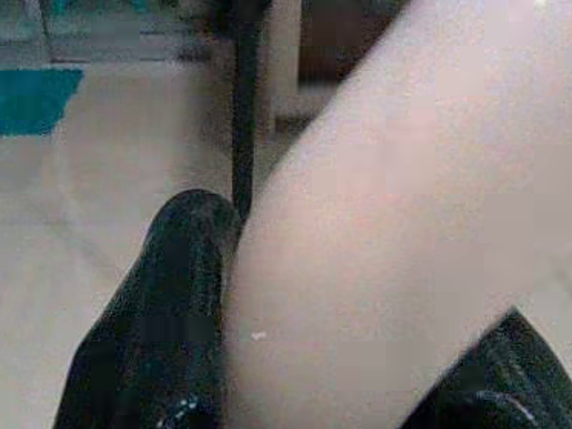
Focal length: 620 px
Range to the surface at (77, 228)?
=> Looks like 1.031 meters.
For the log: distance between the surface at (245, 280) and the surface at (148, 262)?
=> Approximately 0.011 meters.
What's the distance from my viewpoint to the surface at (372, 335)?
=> About 0.059 meters.
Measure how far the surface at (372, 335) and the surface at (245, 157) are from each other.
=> roughly 0.691 meters
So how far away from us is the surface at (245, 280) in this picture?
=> Close to 0.063 meters.
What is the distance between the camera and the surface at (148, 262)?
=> The depth is 0.066 meters.
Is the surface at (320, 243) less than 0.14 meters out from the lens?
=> Yes
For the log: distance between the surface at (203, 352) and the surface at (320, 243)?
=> Looks like 0.014 meters.
